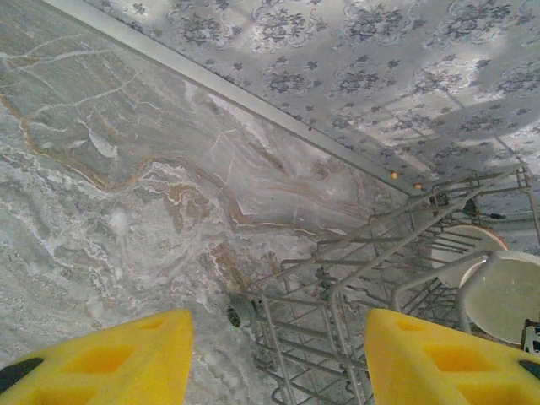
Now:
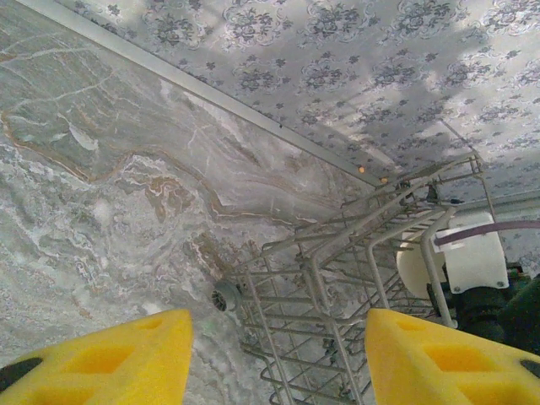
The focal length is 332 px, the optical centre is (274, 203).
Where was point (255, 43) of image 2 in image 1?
[285, 44]
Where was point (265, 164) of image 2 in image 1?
[290, 171]
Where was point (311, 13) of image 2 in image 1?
[348, 14]
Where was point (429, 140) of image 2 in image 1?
[471, 149]
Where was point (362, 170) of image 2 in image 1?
[394, 175]
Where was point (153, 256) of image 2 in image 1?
[169, 268]
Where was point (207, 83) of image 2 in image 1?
[235, 83]
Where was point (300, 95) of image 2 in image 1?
[332, 99]
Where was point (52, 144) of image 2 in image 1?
[71, 151]
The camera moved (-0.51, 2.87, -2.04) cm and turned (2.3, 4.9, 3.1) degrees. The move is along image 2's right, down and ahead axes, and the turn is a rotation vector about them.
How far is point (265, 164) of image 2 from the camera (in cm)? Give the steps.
Same point in image 1: (290, 171)
Lens distortion: small
Corrected for the turn = (290, 171) rotated by (-2.3, -4.9, -3.1) degrees = (260, 184)
Parallax in y = 184 - 164 = 20 px
Pixels from centre = 184 - 203 = -19 px
Depth = (focal length * move down - pixels from centre * move ahead) / parallax = (332 * 2.87 - (-19) * (-2.04)) / 20 = (952.84 - 38.76) / 20 = 914.08 / 20 = 45.7 cm
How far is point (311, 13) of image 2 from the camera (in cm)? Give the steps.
Same point in image 1: (348, 14)
Lens distortion: small
Corrected for the turn = (348, 14) rotated by (-2.3, -4.9, -3.1) degrees = (308, 31)
Parallax in y = 31 - 13 = 18 px
Pixels from centre = 31 - 203 = -172 px
Depth = (focal length * move down - pixels from centre * move ahead) / parallax = (332 * 2.87 - (-172) * (-2.04)) / 18 = (952.84 - 350.88) / 18 = 601.96 / 18 = 33.4 cm
